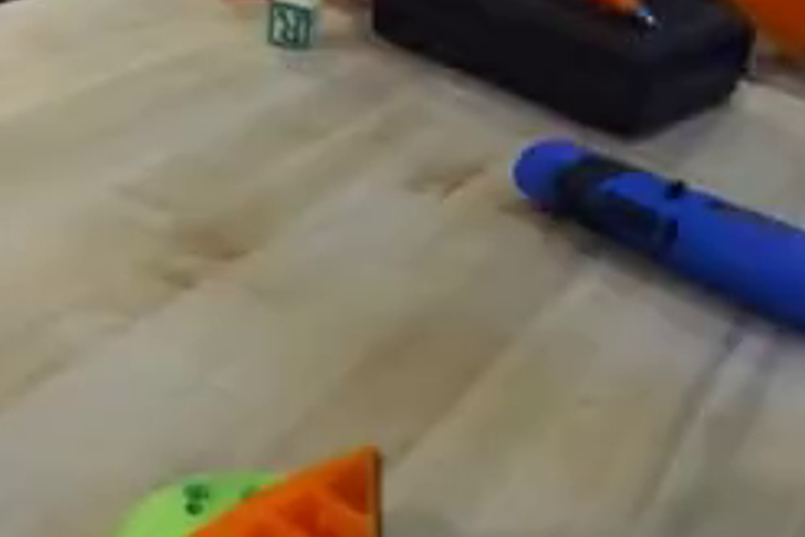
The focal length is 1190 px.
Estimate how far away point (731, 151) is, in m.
0.801
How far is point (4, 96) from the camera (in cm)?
69.2
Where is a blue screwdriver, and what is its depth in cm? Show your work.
Pixel: (728, 245)
Edges: (701, 280), (731, 205)
Apparent span = √((731 − 701)² + (280 − 205)²) = 81 px
Physical span ≈ 4.1 cm
Depth = focal length × physical span ÷ apparent span = 1190 × 4.1 ÷ 81 = 60.2 cm
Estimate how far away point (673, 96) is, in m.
0.817
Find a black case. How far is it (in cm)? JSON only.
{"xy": [627, 76], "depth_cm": 78.2}
